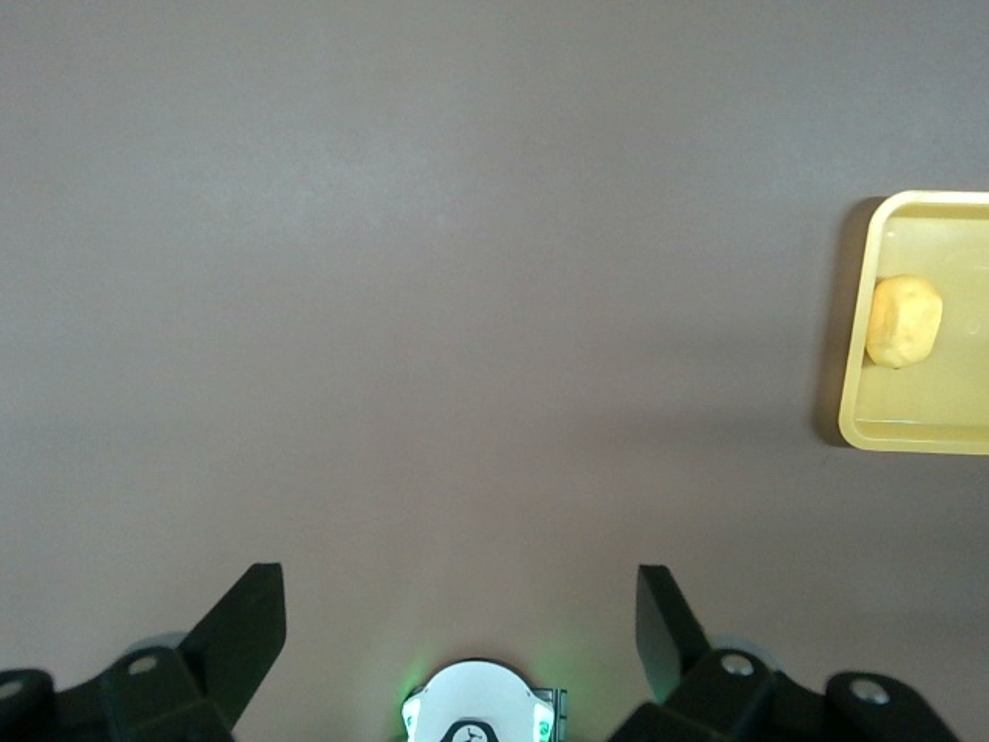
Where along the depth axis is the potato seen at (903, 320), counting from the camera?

I'd say 56.5cm.

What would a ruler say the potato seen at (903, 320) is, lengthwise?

That's around 9.0cm.

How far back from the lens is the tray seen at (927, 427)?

It's roughly 61.8cm from the lens.

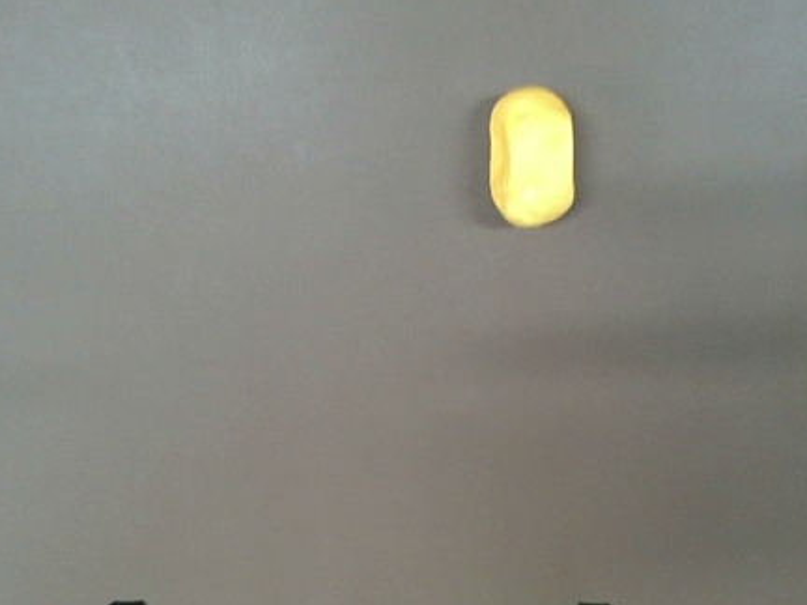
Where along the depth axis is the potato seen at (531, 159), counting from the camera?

I'd say 46.5cm.

